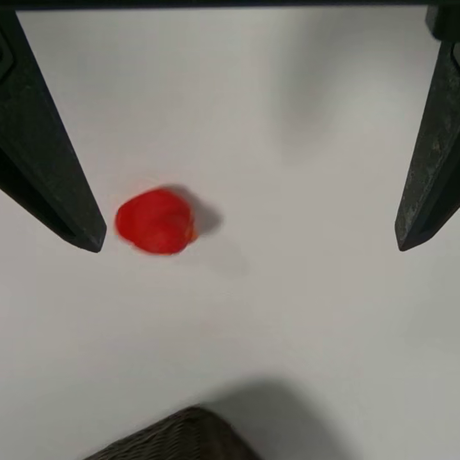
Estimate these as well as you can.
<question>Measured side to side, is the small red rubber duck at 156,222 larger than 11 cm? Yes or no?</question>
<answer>No</answer>
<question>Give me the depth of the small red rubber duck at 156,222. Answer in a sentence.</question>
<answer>The small red rubber duck at 156,222 has a depth from the camera of 26.5 cm.</answer>
